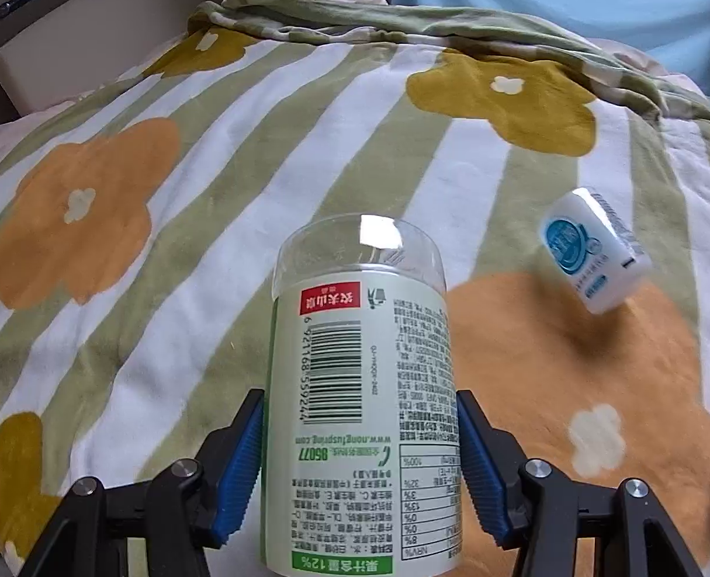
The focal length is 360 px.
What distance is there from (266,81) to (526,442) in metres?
0.505

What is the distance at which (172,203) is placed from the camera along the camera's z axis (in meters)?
0.337

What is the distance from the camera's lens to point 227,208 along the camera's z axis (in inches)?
12.76

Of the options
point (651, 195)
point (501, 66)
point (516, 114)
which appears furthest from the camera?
point (501, 66)

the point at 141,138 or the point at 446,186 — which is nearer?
the point at 446,186

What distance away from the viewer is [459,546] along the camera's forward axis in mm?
77

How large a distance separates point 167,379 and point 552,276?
292 millimetres

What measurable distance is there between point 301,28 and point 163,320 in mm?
550

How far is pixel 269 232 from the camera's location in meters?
0.297

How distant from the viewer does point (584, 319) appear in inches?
8.53

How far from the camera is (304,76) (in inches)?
16.97

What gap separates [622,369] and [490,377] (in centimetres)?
10.0

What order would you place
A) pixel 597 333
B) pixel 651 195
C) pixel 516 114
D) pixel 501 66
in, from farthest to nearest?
1. pixel 501 66
2. pixel 516 114
3. pixel 651 195
4. pixel 597 333

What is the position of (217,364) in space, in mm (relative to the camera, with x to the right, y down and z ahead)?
(-96, 52, 233)

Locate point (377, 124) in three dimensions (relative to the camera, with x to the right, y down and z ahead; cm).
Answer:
(2.4, -17.5, 35.5)

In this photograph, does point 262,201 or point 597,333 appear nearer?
point 597,333

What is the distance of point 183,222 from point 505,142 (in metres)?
0.329

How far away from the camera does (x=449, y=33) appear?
1.486ft

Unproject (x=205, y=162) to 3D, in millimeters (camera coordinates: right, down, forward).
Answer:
(-166, -142, 360)

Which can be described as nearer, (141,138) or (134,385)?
(134,385)

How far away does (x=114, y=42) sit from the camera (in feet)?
1.737

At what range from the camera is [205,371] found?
232 mm

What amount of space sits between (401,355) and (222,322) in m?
0.195
